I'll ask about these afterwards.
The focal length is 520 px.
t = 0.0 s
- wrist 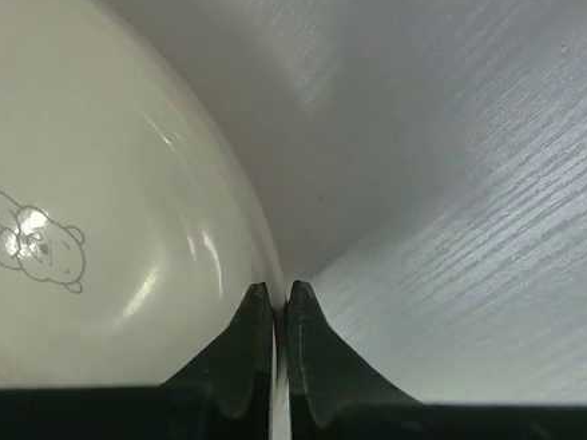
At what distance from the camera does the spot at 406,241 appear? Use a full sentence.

From where the picture was taken, the spot at 406,241 is about 0.137 m away.

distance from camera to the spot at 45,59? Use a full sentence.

From the lens, the spot at 45,59 is about 0.132 m away.

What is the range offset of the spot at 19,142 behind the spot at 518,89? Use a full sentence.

Relative to the camera, the spot at 19,142 is deeper than the spot at 518,89 by 0.034 m.

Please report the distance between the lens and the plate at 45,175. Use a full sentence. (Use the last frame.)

The distance from the camera to the plate at 45,175 is 0.148 m.

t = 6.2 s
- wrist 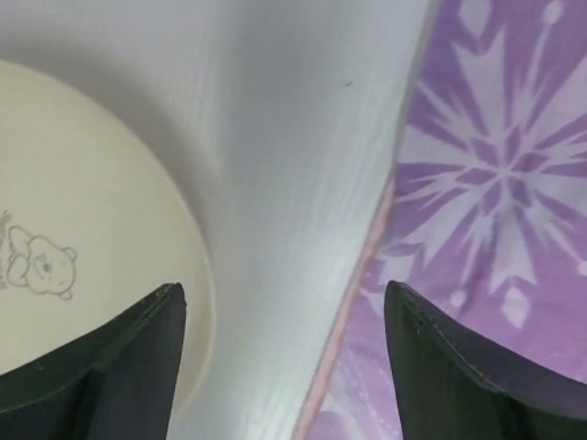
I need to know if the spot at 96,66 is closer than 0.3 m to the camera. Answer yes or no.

Yes

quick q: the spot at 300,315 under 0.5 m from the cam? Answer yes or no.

Yes

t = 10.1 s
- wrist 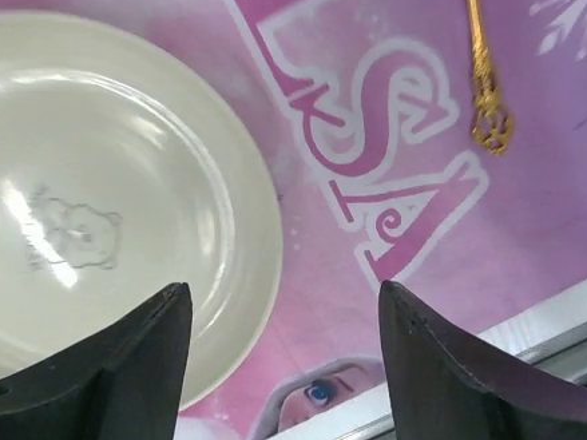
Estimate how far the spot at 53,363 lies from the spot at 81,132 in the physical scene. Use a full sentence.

A string stretched from the spot at 81,132 to the spot at 53,363 would measure 0.167 m.

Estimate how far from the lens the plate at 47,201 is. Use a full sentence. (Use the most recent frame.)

The estimated depth of the plate at 47,201 from the camera is 0.239 m.

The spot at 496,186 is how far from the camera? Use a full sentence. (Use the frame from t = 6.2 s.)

As far as I can tell, the spot at 496,186 is 0.209 m from the camera.

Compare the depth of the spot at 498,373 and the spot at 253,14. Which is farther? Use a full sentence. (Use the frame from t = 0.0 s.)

Between the spot at 253,14 and the spot at 498,373, the one that lies farther from the camera is the spot at 498,373.

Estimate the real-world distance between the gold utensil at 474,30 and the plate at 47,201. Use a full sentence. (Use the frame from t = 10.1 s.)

A string stretched from the gold utensil at 474,30 to the plate at 47,201 would measure 0.211 m.

